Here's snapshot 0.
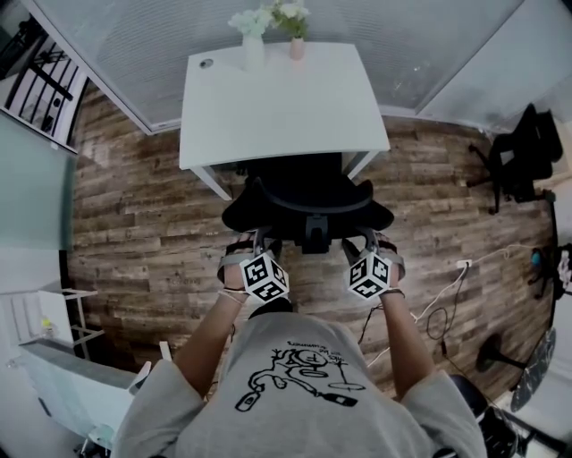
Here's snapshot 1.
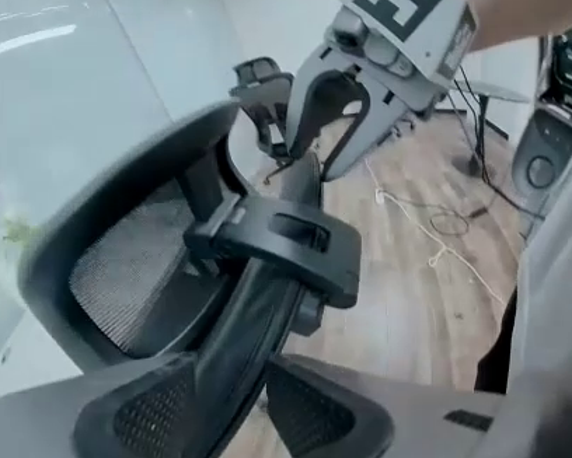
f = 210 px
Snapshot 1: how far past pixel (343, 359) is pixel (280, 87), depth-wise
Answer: 20.0 inches.
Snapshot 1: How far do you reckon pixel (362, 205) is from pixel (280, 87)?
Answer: 37.9 inches.
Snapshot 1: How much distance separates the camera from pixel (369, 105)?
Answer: 6.7 inches.
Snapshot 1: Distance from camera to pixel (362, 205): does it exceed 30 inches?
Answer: Yes.
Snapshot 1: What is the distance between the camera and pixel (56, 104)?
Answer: 18.8 inches.
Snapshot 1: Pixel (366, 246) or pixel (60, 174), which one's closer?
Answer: Pixel (60, 174).
